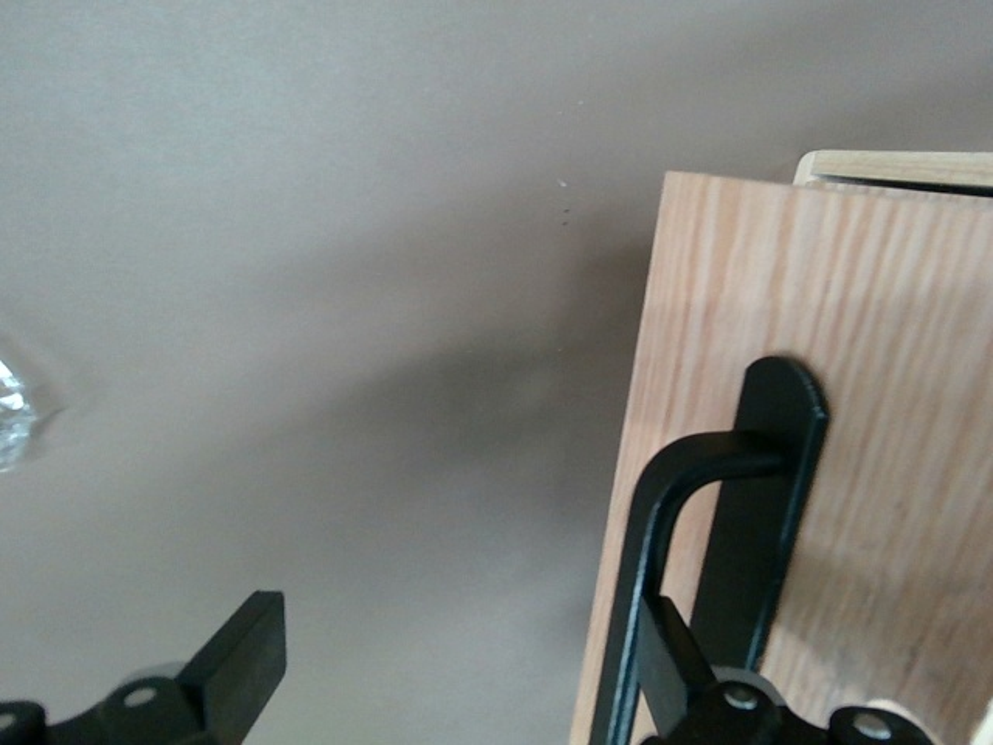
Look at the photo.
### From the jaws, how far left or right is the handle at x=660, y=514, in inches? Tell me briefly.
2.0 inches right to line up with the handle at x=660, y=514.

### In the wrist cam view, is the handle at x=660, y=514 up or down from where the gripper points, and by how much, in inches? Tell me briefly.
Target offset 0.9 inches up.

